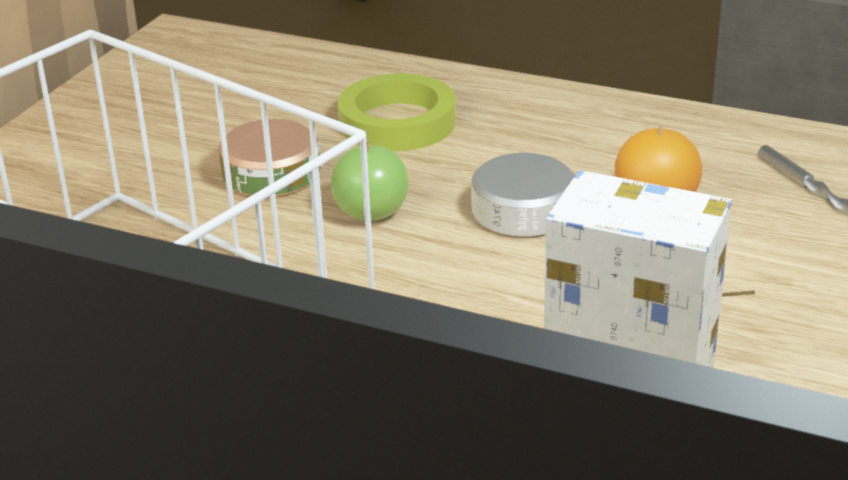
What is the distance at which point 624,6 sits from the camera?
131.70 inches

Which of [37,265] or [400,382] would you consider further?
[37,265]

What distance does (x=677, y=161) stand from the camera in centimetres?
110.9

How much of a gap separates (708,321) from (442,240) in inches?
11.98

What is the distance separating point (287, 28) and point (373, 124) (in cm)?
211.1

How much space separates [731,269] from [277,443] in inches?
24.95

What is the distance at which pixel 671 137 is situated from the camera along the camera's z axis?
1122 millimetres

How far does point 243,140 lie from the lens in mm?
1199

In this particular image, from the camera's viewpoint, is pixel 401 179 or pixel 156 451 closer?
pixel 156 451

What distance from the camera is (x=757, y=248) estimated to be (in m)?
1.100

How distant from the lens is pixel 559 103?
1.315 m

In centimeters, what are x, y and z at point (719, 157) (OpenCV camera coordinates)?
(25.7, -7.2, 122.2)

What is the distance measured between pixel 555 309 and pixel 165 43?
0.714 metres

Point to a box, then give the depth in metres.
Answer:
[637,266], 0.838 metres

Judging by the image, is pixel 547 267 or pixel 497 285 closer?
pixel 547 267

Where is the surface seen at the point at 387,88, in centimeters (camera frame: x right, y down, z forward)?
(-3.4, -14.2, 131.4)

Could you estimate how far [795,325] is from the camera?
1015 mm

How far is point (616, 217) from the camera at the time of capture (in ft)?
2.773
